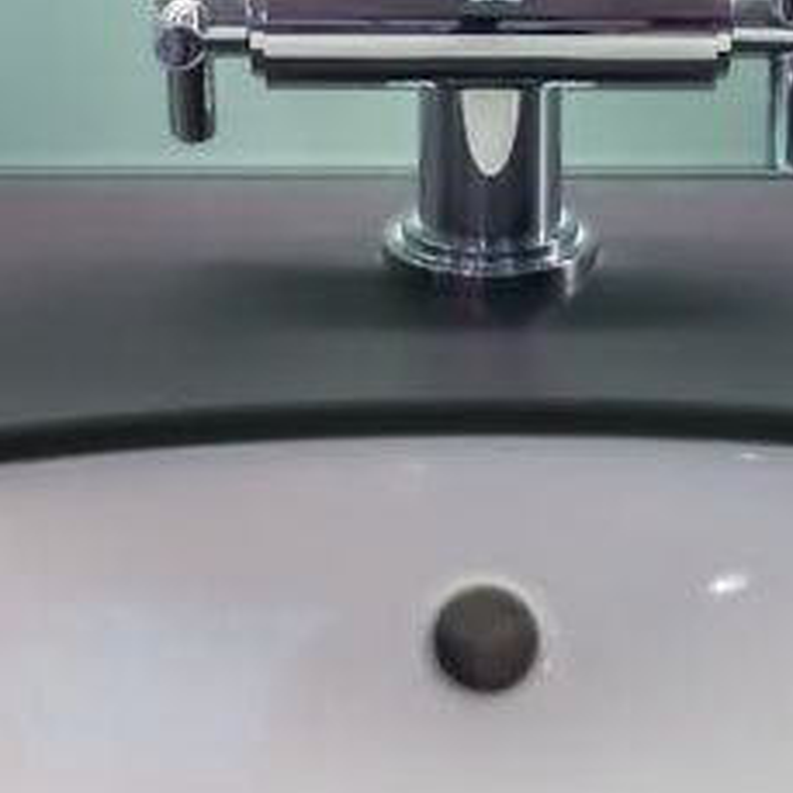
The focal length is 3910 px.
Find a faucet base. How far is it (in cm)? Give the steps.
Pixel: (493, 257)
Endpoints: (386, 254), (593, 261)
Span in pixels = sqrt((593 - 386)**2 + (261 - 254)**2) = 207 px
Actual span ~ 4.9 cm
Depth = focal length * actual span / span in pixels = 3910 * 4.9 / 207 = 92.6 cm
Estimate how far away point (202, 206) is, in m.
0.980
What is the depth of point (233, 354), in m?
0.880
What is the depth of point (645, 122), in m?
1.011
